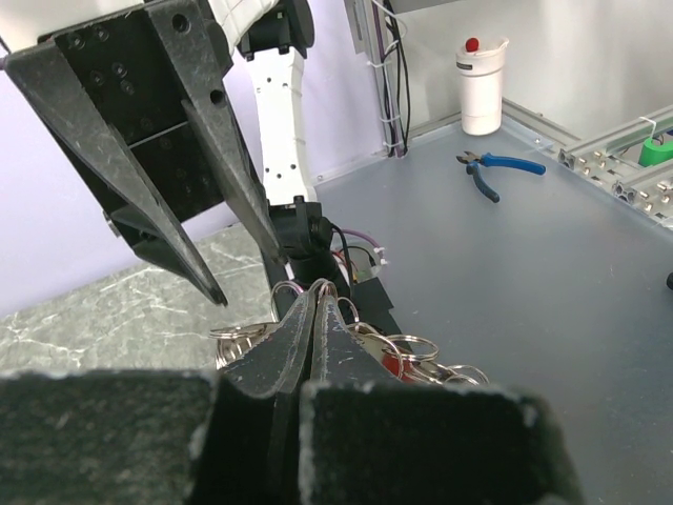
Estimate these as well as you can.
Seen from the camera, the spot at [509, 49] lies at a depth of 0.928m.
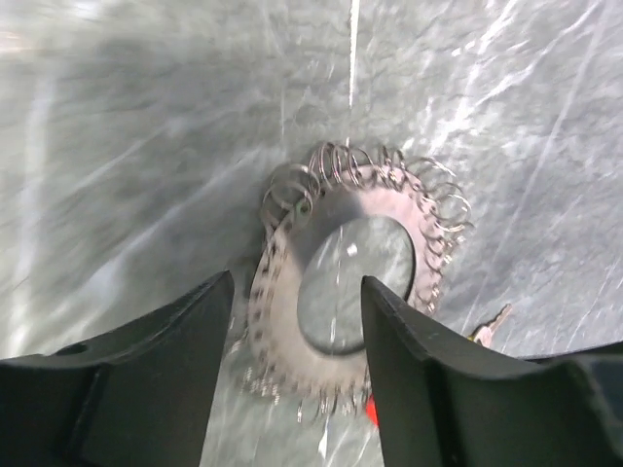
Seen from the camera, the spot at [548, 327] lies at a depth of 0.380m.
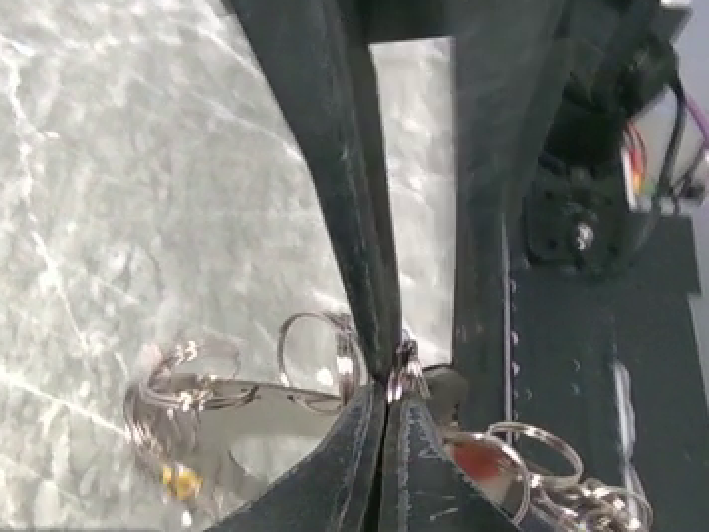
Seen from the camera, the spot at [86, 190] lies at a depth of 0.527m.
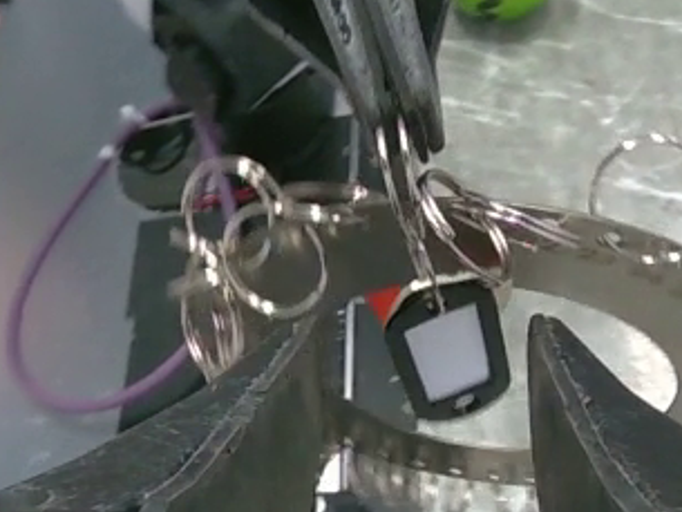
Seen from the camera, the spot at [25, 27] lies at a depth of 0.665m.
